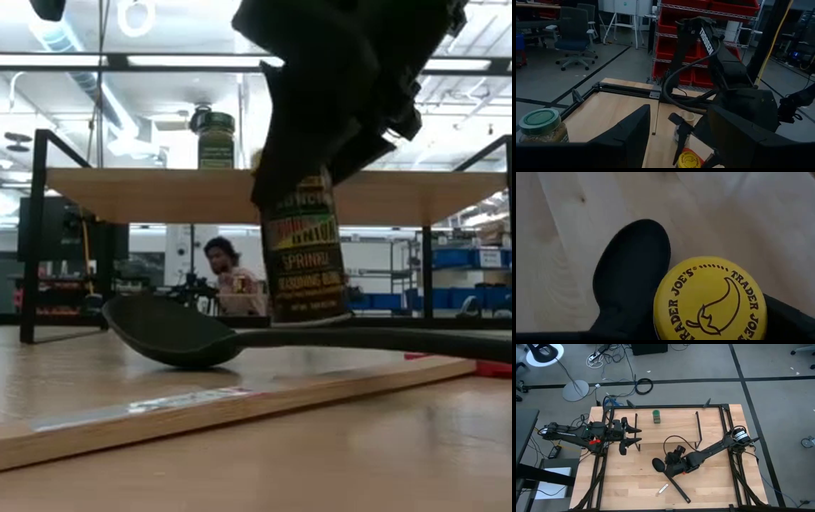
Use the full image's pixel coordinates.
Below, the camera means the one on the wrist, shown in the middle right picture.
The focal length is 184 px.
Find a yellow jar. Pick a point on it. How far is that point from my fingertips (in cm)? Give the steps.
Where the fingertips would meet: pixel (704, 295), depth ≈ 10.9 cm
Yellow jar: pixel (709, 309), depth ≈ 7.9 cm
Ahead = object depth − fingertip depth = 7.9 − 10.9 = -3.0 cm
Right of the fingertips ≈ -0.1 cm
Down from the fingertips ≈ 0.1 cm
Total distance = √(ahead² + right² + down²) = √((-3.0)² + (-0.1)² + 0.1²) = 3.0 cm
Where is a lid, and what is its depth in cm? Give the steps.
Location: (691, 283)
Opposite edges: (653, 309), (766, 309)
Span in pixels = 766 − 653 = 113 px
Physical span ≈ 4.9 cm
Depth = focal length × physical span ÷ span in pixels = 184 × 4.9 ÷ 113 = 8.0 cm
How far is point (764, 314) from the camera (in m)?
0.079
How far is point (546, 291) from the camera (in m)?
0.188
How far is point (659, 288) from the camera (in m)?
0.083
